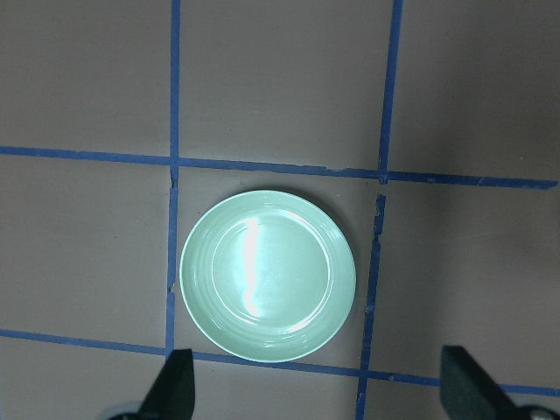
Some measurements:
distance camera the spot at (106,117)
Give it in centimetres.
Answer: About 47.6 centimetres.
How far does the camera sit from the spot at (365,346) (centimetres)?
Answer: About 48.6 centimetres.
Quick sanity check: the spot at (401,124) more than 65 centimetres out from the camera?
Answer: Nope.
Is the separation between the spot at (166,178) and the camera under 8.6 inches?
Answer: Nope.
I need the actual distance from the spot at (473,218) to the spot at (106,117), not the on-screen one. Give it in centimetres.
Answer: About 43.9 centimetres.
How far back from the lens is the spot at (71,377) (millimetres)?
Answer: About 532 millimetres.
